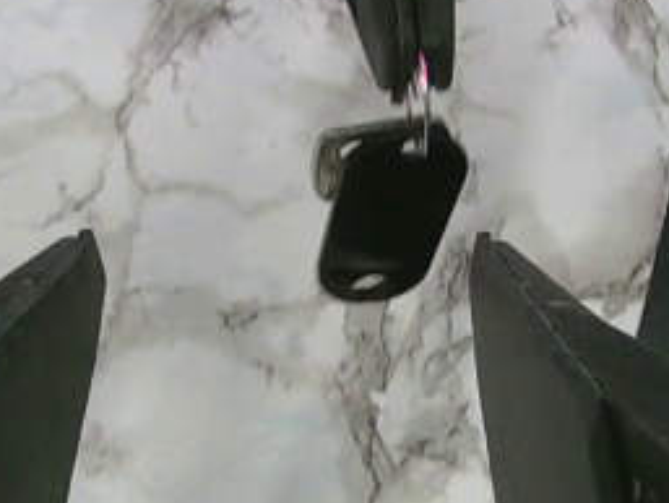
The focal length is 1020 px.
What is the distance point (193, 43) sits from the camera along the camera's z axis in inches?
15.53

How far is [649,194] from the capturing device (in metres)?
0.382

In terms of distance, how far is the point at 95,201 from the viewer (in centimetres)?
34.9

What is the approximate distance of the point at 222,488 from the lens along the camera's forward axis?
0.302 metres

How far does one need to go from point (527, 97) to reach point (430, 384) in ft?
0.437

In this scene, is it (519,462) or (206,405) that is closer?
(519,462)

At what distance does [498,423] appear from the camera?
0.131 metres

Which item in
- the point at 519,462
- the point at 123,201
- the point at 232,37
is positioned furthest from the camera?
the point at 232,37

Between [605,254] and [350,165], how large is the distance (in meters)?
0.214

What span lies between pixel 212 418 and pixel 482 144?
148mm

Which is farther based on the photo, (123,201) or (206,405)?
(123,201)

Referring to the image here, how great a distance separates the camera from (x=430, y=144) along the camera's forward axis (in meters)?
0.169

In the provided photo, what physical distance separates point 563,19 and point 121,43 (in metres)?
0.186

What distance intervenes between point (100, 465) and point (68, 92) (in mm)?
143

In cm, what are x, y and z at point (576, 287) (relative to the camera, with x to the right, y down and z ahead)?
(8.3, 1.2, 35.5)

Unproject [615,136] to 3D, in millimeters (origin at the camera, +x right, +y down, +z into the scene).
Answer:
(110, -45, 396)

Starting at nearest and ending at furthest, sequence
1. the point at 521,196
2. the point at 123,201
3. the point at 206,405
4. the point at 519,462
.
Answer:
the point at 519,462 < the point at 206,405 < the point at 123,201 < the point at 521,196

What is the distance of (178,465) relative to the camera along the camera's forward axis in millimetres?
304

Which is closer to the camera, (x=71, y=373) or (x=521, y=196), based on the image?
(x=71, y=373)

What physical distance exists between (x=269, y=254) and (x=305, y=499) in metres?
0.084

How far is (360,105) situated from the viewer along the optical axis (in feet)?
1.272

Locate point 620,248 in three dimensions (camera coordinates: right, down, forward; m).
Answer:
(0.102, -0.001, 0.367)

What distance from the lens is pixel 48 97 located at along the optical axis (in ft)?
1.216
